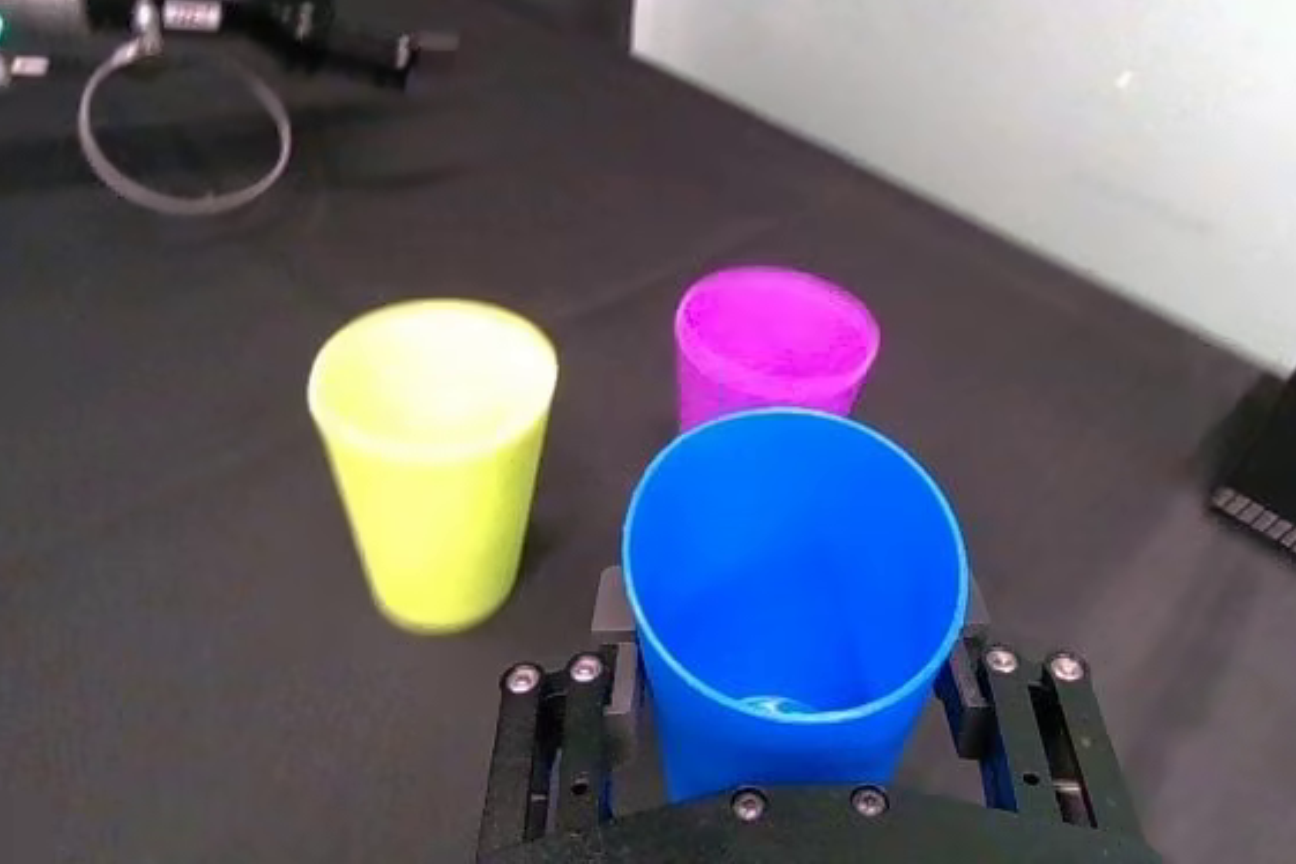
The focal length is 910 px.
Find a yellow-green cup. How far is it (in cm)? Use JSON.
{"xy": [428, 391], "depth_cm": 27.3}
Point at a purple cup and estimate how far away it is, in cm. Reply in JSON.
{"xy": [768, 333], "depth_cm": 32.4}
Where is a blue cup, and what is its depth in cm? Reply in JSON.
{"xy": [793, 550], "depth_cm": 18.7}
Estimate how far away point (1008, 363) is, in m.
0.438
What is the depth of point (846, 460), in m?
0.175
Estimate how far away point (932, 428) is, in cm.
38.8
